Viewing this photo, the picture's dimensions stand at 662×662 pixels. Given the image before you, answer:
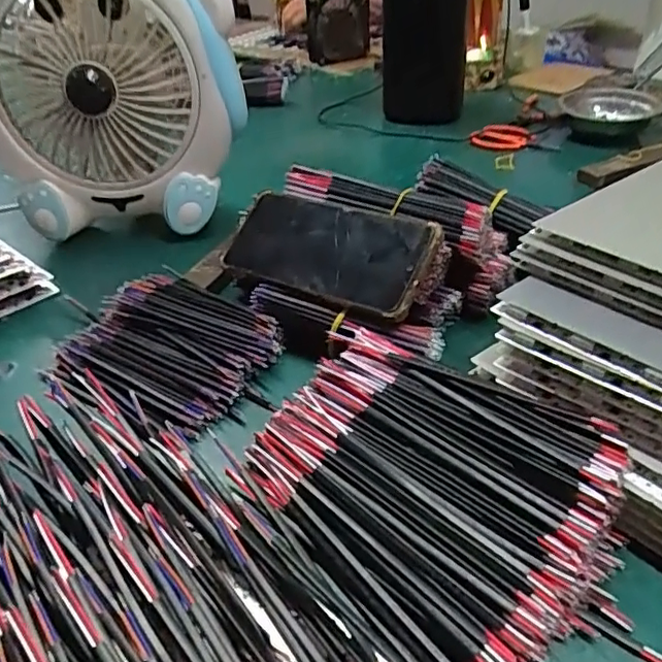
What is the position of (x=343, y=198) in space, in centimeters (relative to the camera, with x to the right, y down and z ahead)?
(1.1, -11.0, 50.1)

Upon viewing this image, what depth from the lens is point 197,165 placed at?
0.601 m

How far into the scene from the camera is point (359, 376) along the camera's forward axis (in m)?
0.365

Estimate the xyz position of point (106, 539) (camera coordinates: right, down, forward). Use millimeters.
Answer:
(-112, 104, 302)

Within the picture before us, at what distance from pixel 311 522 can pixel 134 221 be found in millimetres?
416

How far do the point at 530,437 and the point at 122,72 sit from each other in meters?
0.502

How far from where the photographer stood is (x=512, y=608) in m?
0.259

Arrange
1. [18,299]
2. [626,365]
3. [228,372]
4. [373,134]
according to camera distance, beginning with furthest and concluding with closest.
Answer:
[373,134] → [18,299] → [228,372] → [626,365]

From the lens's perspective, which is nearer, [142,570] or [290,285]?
[142,570]

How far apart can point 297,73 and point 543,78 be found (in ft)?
1.413

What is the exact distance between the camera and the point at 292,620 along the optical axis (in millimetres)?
275

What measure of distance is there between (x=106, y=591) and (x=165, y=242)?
399 millimetres

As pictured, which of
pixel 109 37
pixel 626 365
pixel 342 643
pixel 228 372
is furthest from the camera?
pixel 109 37

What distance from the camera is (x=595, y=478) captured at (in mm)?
279

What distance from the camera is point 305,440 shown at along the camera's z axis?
13.30 inches

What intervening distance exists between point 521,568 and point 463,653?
0.147ft

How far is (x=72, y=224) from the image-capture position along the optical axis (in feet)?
2.071

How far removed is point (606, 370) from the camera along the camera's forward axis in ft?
1.009

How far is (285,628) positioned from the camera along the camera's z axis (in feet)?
0.896

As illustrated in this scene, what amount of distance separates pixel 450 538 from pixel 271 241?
272 mm

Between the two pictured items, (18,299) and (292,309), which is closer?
(292,309)

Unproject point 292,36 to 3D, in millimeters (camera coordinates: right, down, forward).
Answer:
(-88, -667, 1370)

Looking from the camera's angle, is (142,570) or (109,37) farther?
(109,37)
